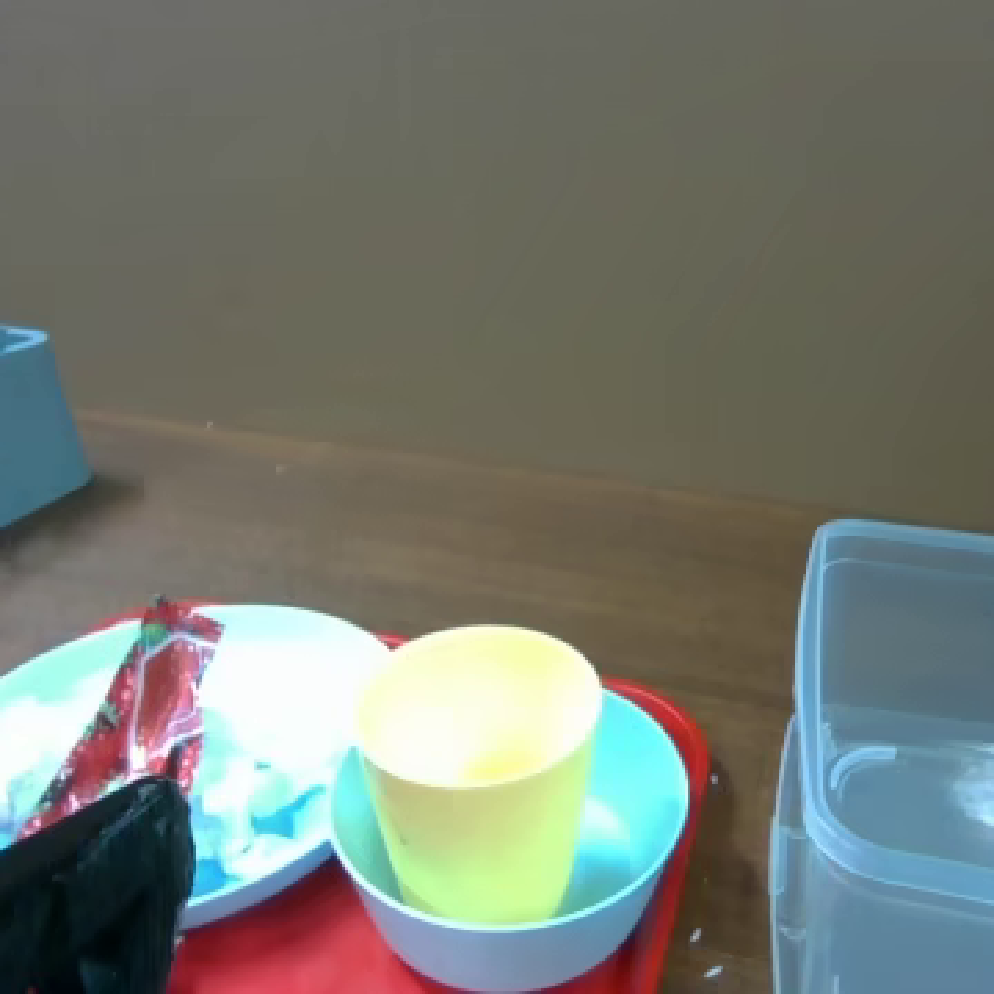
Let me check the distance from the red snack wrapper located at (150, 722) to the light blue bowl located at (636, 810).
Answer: The distance separating the red snack wrapper located at (150, 722) and the light blue bowl located at (636, 810) is roughly 18.1 cm.
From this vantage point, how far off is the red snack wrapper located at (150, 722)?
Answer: The estimated depth of the red snack wrapper located at (150, 722) from the camera is 32.6 cm.
